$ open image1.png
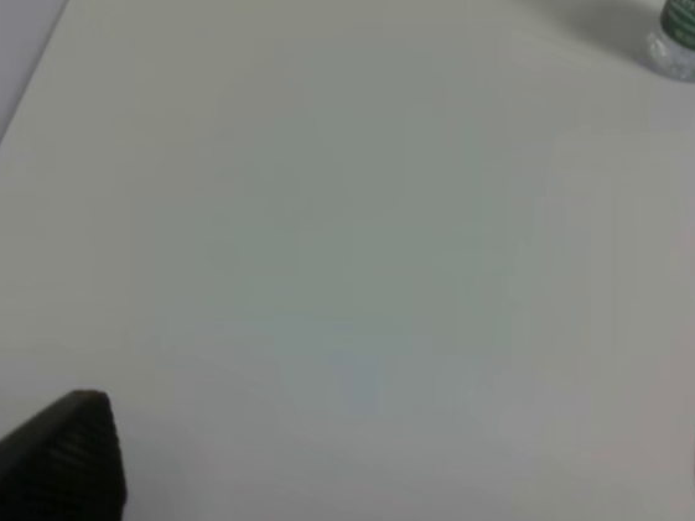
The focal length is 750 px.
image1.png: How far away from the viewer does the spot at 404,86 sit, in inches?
19.1
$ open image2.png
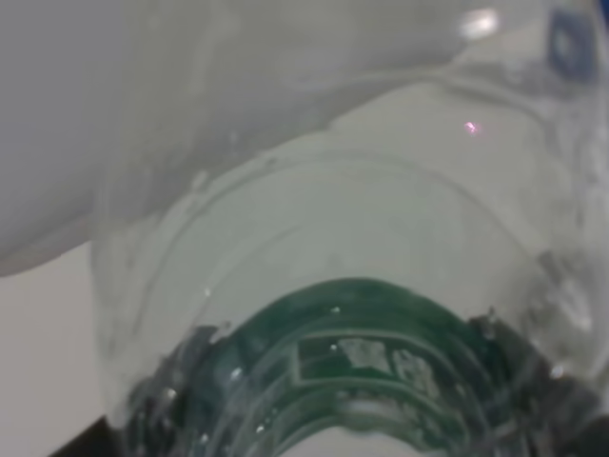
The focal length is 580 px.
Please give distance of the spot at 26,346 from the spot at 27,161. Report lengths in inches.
4.5
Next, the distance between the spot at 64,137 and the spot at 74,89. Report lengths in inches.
1.0
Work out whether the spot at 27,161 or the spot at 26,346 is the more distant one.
spot at 27,161
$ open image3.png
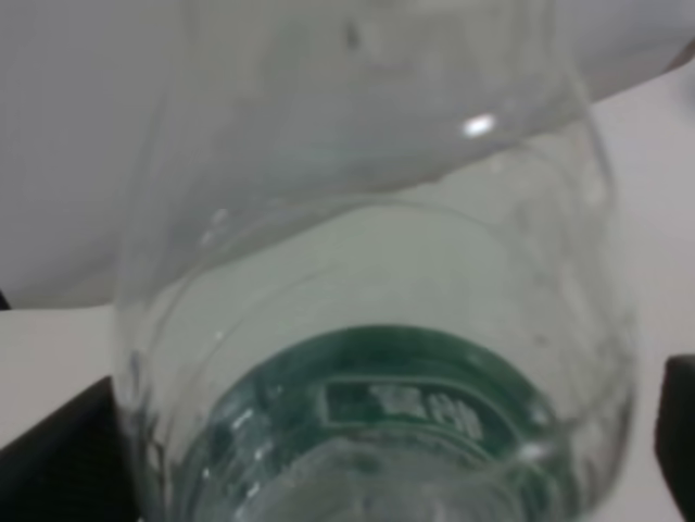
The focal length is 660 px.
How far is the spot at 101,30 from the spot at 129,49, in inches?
0.4
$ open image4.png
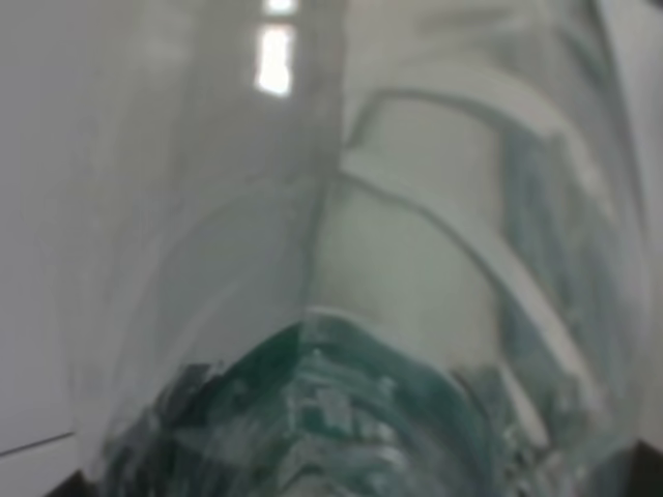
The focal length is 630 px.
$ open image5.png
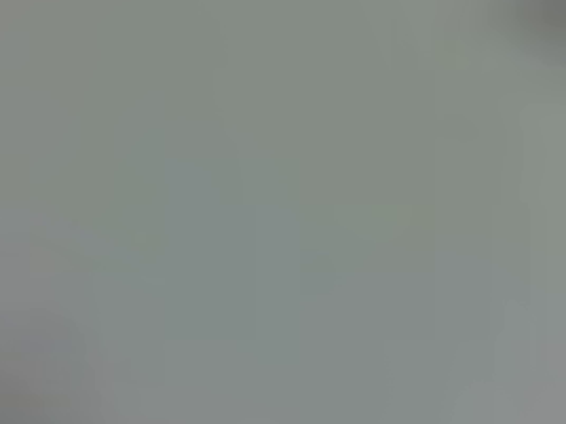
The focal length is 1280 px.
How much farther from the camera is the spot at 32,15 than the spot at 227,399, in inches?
3.1
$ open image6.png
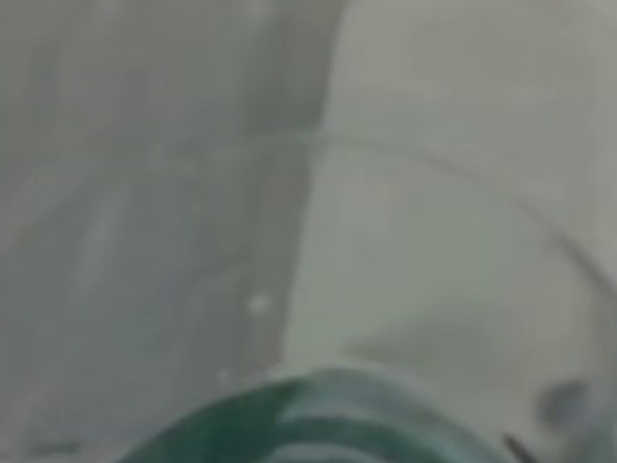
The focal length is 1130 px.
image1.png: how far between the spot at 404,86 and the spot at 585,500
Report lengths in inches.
11.0
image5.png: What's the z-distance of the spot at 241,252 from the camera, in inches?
15.8
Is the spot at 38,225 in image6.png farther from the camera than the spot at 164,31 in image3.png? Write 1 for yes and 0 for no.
1
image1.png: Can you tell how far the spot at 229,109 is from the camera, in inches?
18.9
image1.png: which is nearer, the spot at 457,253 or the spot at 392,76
spot at 457,253
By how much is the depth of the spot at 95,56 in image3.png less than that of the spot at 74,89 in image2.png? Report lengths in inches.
3.0
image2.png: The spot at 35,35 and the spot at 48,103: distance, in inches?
1.2
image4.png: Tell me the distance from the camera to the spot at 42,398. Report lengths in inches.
10.9
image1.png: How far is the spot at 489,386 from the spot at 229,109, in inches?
9.7
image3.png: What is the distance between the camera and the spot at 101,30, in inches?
7.9
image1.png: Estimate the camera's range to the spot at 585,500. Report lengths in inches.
12.4
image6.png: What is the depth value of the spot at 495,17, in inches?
10.3
